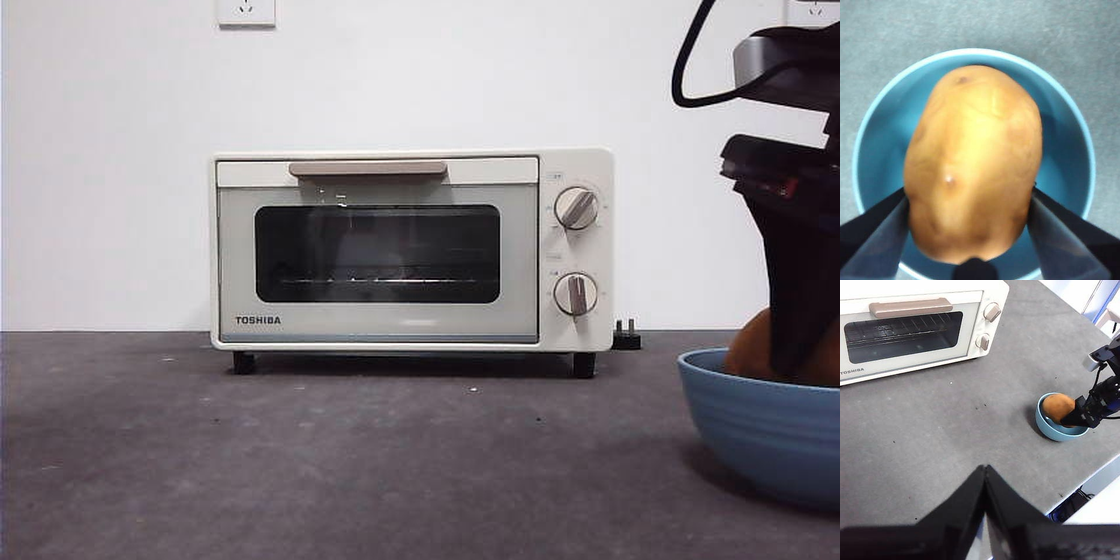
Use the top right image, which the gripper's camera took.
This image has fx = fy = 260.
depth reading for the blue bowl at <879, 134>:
0.15 meters
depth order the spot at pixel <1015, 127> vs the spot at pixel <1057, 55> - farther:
The spot at pixel <1057, 55>
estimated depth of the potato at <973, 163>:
0.09 meters
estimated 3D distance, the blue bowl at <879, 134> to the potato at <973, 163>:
0.08 meters
